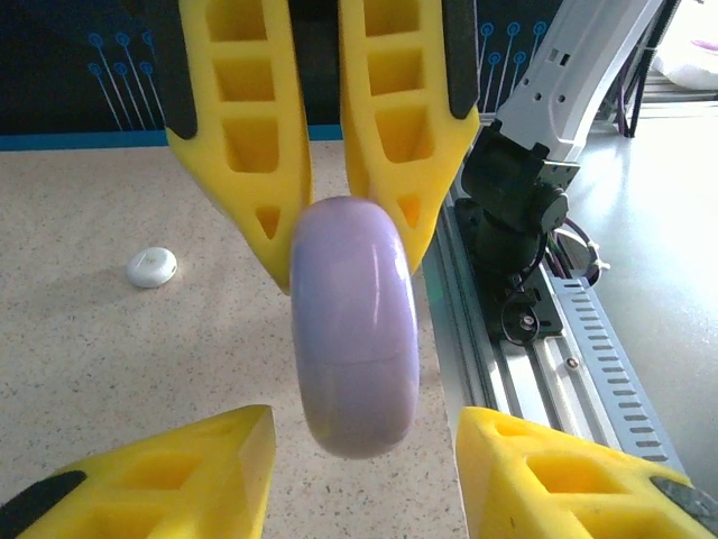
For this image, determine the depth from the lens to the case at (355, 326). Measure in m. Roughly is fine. I'd estimate 0.06 meters.
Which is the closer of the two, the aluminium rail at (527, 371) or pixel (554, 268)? The aluminium rail at (527, 371) is nearer the lens.
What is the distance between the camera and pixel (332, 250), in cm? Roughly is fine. Roughly 7 centimeters from the viewpoint.
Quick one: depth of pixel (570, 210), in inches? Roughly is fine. Estimated at 21 inches.
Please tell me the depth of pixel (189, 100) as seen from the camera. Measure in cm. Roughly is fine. Estimated at 8 centimeters.
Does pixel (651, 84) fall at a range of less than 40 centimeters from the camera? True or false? false
